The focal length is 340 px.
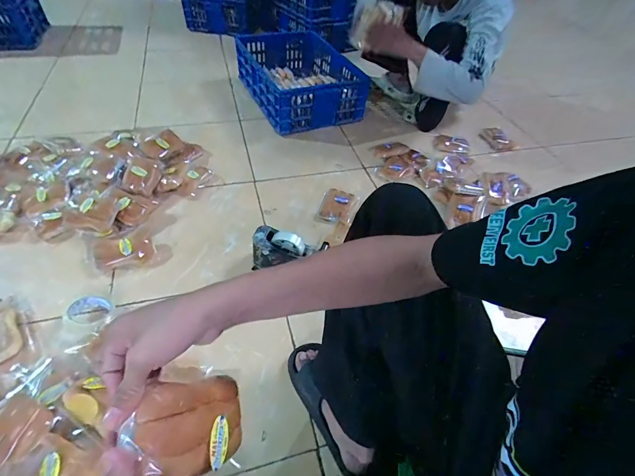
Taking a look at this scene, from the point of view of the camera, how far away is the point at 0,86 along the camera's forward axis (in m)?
1.68

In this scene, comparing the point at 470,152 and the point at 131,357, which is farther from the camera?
the point at 470,152

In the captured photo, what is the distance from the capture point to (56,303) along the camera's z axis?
2.678ft

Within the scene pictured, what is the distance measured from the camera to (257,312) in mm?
346

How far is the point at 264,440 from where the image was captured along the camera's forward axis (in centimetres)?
64.3

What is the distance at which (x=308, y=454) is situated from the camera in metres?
0.64

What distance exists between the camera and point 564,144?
1.45 m

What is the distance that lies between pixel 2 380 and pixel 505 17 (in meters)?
1.68

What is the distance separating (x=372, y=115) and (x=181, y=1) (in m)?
1.47

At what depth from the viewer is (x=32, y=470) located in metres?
0.51

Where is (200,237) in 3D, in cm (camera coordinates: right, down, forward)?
(-33.6, -0.1, 97.1)

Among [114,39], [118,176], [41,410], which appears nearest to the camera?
[41,410]

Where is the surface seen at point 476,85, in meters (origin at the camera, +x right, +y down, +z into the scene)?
(0.572, -0.549, 1.215)

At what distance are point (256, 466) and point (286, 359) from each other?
8.05 inches

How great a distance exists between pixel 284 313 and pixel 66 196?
0.95m

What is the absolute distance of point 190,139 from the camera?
1.23 m

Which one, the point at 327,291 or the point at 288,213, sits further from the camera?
the point at 288,213

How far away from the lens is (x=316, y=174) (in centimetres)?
123.4

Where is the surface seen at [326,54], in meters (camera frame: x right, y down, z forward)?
(0.041, -0.871, 1.602)

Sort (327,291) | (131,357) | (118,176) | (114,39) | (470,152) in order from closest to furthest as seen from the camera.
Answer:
(131,357) < (327,291) < (118,176) < (470,152) < (114,39)

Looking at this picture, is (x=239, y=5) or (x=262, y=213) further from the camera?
(x=239, y=5)

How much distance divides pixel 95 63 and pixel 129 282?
5.068ft

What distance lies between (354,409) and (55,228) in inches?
36.07
